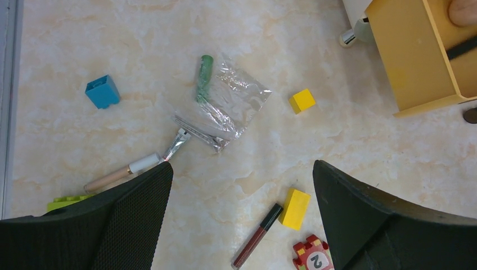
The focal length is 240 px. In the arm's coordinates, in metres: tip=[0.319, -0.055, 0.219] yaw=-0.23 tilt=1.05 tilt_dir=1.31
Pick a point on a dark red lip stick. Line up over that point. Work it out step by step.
Dark red lip stick: pixel (272, 216)
Spot straight below the gripper: (233, 173)
Error right in the image ≈ 0.053 m
Error up in the image ≈ -0.057 m
Image right, in the arm's axes = (cos(yaw), sin(yaw)) = (cos(-0.23), sin(-0.23)) = (0.974, -0.228)
Image up, in the arm's axes = (-sin(yaw), cos(yaw)) = (0.228, 0.974)
Move = error right × image right + error up × image up = 0.053 × (0.974, -0.228) + (-0.057) × (0.228, 0.974) = (0.039, -0.068) m
Target = tip + move = (0.319, -0.055) + (0.039, -0.068) = (0.358, -0.123) m
Length of the move = √(0.039² + (-0.068)²) = 0.078 m
Lined up to begin with (within 0.02 m)? 0.078 ≥ 0.02, so no
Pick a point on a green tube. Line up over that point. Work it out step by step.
Green tube: pixel (207, 60)
Spot straight below the gripper: (233, 173)
Error right in the image ≈ -0.040 m
Error up in the image ≈ 0.160 m
Image right, in the arm's axes = (cos(yaw), sin(yaw)) = (cos(-0.23), sin(-0.23)) = (0.974, -0.228)
Image up, in the arm's axes = (-sin(yaw), cos(yaw)) = (0.228, 0.974)
Move = error right × image right + error up × image up = -0.040 × (0.974, -0.228) + 0.160 × (0.228, 0.974) = (-0.002, 0.165) m
Target = tip + move = (0.319, -0.055) + (-0.002, 0.165) = (0.317, 0.110) m
Length of the move = √((-0.002)² + 0.165²) = 0.165 m
Lined up to begin with (within 0.02 m)? 0.165 ≥ 0.02, so no
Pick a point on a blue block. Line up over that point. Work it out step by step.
Blue block: pixel (102, 92)
Spot straight below the gripper: (233, 173)
Error right in the image ≈ -0.179 m
Error up in the image ≈ 0.105 m
Image right, in the arm's axes = (cos(yaw), sin(yaw)) = (cos(-0.23), sin(-0.23)) = (0.974, -0.228)
Image up, in the arm's axes = (-sin(yaw), cos(yaw)) = (0.228, 0.974)
Move = error right × image right + error up × image up = -0.179 × (0.974, -0.228) + 0.105 × (0.228, 0.974) = (-0.150, 0.143) m
Target = tip + move = (0.319, -0.055) + (-0.150, 0.143) = (0.169, 0.088) m
Length of the move = √((-0.150)² + 0.143²) = 0.207 m
Lined up to begin with (within 0.02 m)? 0.207 ≥ 0.02, so no
